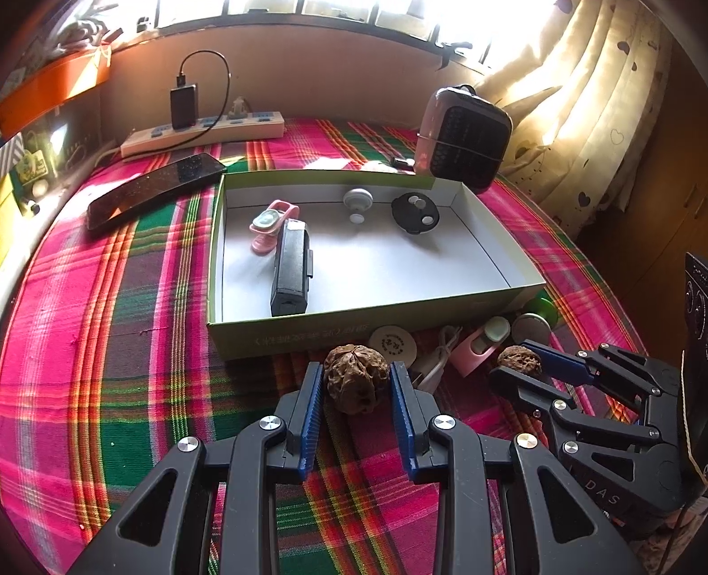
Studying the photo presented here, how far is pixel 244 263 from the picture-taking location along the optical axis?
0.596 ft

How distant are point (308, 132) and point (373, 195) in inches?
9.10

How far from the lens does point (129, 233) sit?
17.9 centimetres

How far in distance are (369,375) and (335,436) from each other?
4.8 centimetres

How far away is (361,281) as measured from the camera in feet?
0.631

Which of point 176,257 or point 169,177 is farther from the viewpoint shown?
point 169,177

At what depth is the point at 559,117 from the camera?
42.4 cm

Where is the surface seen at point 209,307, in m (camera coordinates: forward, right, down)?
(0.116, -0.067, 0.009)

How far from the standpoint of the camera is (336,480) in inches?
4.25

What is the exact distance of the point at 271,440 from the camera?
69 millimetres

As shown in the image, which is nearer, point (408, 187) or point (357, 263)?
point (357, 263)

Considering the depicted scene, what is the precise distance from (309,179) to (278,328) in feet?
0.488

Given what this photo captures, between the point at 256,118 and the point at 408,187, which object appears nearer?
the point at 408,187

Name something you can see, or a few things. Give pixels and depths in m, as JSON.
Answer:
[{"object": "black charger", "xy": [182, 105], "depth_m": 0.269}, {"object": "white power strip", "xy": [203, 134], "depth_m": 0.298}, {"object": "dark phone", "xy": [154, 187], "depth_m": 0.211}]

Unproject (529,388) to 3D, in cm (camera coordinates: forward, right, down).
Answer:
(11.9, 9.4, 5.3)

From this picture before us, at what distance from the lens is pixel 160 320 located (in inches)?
5.54

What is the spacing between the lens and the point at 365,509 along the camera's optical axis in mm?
100
